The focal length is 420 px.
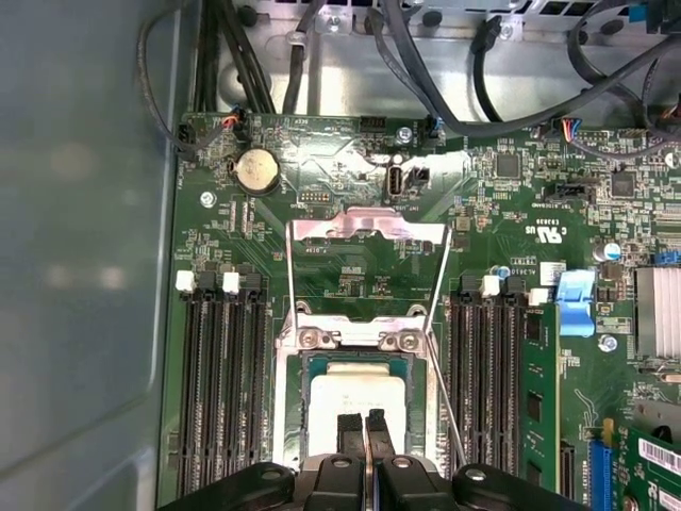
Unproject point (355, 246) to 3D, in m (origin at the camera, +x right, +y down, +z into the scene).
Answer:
(0.008, -0.006, 0.203)

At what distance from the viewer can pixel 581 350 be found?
0.660 feet

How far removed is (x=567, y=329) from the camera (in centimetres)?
19.6

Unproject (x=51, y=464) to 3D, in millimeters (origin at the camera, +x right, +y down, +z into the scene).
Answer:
(-84, 60, 122)

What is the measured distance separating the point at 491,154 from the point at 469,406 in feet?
0.40

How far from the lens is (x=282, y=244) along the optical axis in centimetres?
20.3

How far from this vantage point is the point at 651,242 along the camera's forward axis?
206 mm

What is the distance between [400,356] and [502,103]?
14.4cm

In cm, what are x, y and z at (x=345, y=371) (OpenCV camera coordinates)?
(0.3, 5.0, 19.1)

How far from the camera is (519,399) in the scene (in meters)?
0.19

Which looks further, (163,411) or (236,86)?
(236,86)

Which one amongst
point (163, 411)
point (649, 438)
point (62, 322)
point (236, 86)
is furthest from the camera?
point (236, 86)

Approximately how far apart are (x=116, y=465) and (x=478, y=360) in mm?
158

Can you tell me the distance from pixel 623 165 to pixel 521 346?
0.10 meters

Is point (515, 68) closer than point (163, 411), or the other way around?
point (163, 411)

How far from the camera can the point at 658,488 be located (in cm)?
16.1

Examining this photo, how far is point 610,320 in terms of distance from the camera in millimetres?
203

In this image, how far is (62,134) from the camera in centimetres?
12.2

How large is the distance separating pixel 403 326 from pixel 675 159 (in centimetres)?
16.2

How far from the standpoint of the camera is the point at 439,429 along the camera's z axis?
19.5 centimetres

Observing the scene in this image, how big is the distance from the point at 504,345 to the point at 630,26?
18.6cm

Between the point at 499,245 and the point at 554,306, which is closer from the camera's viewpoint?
the point at 554,306

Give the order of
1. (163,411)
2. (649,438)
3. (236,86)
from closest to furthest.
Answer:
(649,438) → (163,411) → (236,86)
